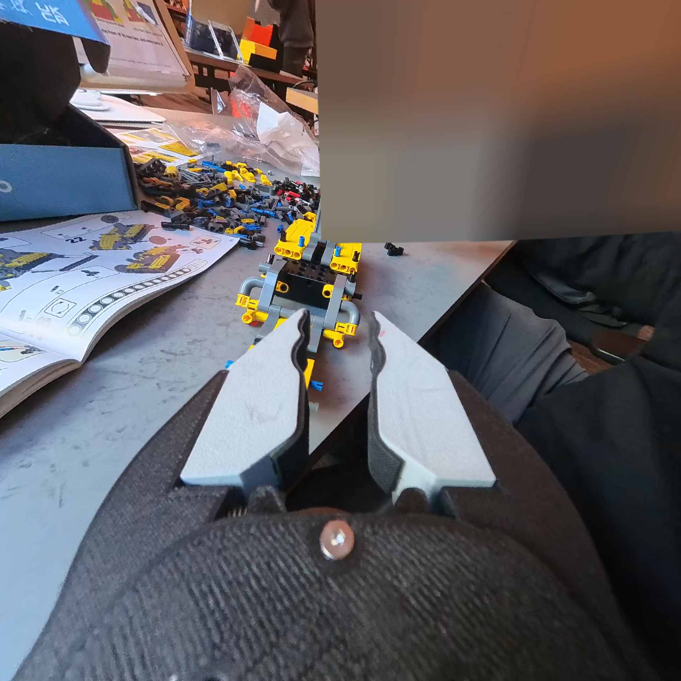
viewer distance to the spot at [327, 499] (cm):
15.0
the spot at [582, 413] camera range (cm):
22.9
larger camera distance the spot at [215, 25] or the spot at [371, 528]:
spot at [215, 25]
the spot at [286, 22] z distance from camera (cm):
193.8
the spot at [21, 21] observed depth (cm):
16.6
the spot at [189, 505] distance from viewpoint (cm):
5.8
